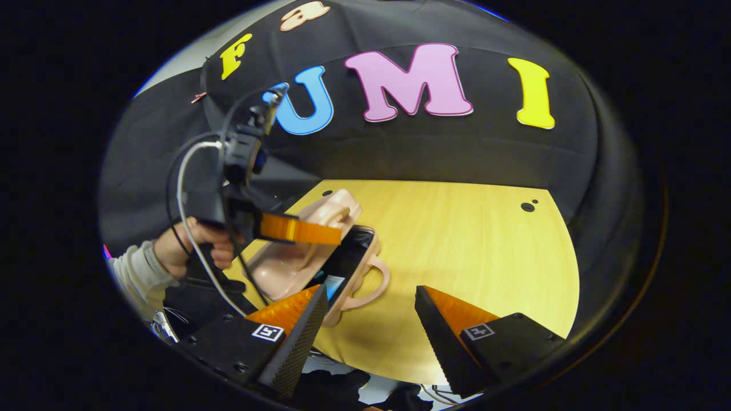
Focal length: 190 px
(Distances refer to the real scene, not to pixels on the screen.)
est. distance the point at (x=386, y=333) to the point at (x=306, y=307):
31.4 centimeters
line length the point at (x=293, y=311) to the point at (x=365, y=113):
66.7 centimeters
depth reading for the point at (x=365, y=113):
57.1 centimeters
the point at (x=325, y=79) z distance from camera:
48.8 centimeters
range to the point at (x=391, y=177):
78.0 centimeters
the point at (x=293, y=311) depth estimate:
9.6 centimeters
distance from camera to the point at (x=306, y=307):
10.2 centimeters
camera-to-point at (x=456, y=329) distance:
7.2 centimeters
